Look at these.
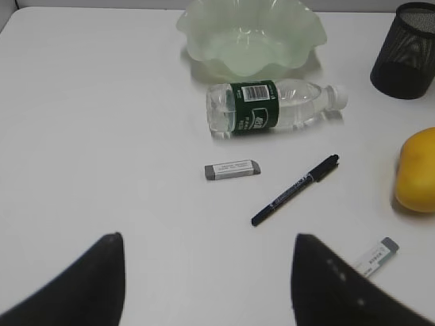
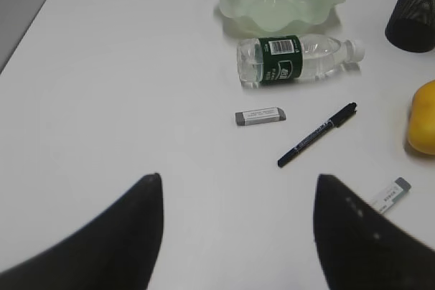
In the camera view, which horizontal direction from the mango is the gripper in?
left
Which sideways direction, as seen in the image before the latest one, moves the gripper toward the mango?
right
